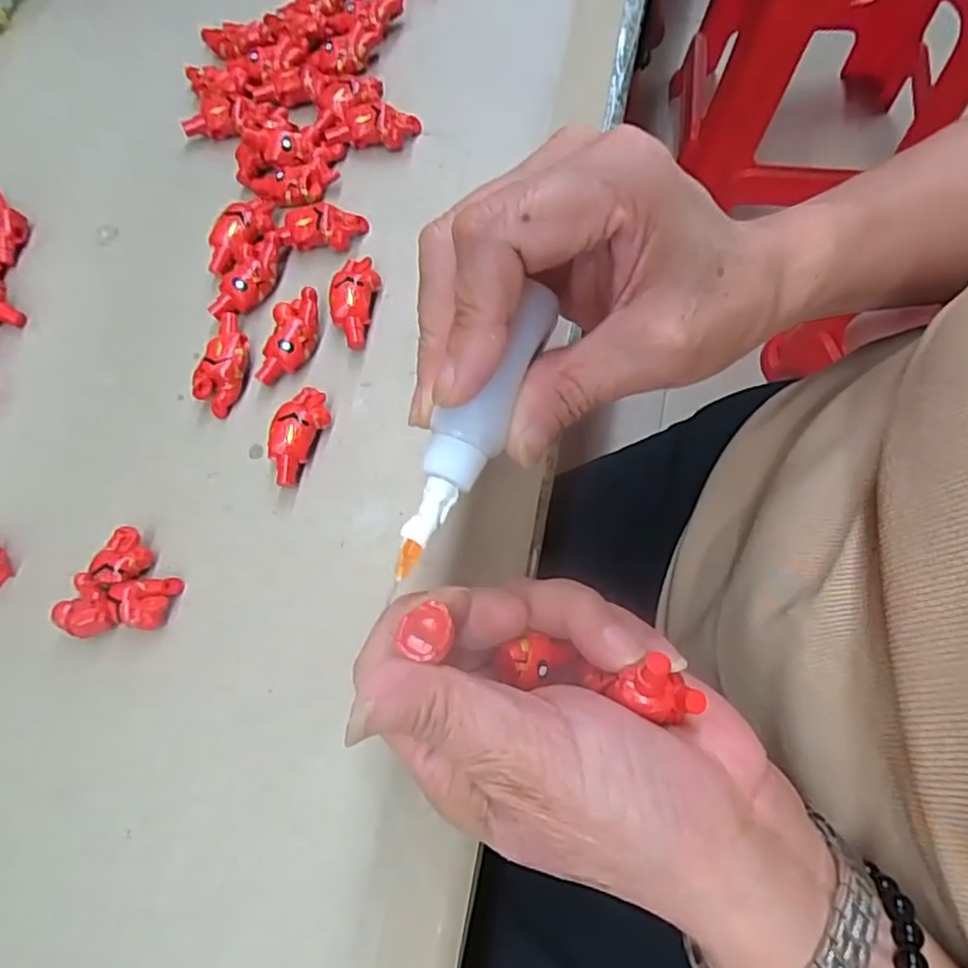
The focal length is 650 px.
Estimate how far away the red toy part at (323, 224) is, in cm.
28.4
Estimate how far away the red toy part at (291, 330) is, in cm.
27.0
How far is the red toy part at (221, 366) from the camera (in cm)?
27.0
